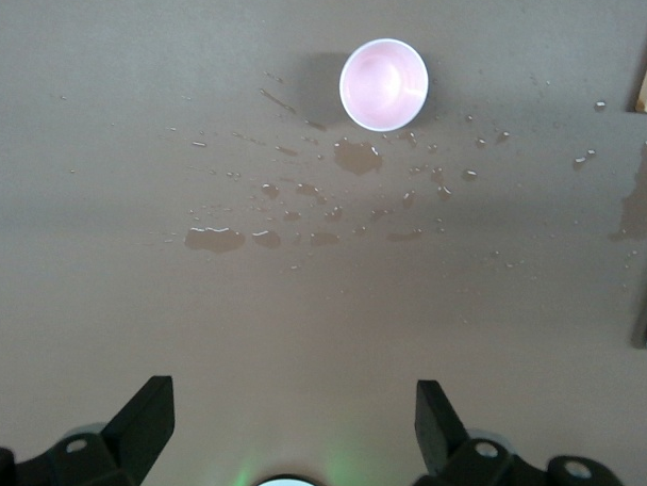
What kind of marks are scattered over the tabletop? Drops and small puddles of liquid
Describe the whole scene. A small round pink cup with a pale rim sits on a plain greyish-brown surface, with drops and small puddles of clear liquid scattered around it. Two black gripper fingers reach in from the bottom edge, and parts of other things show at the right edge.
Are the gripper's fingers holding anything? No, they're empty.
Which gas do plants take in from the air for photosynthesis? Carbon dioxide
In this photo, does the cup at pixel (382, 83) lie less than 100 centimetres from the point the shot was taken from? Yes.
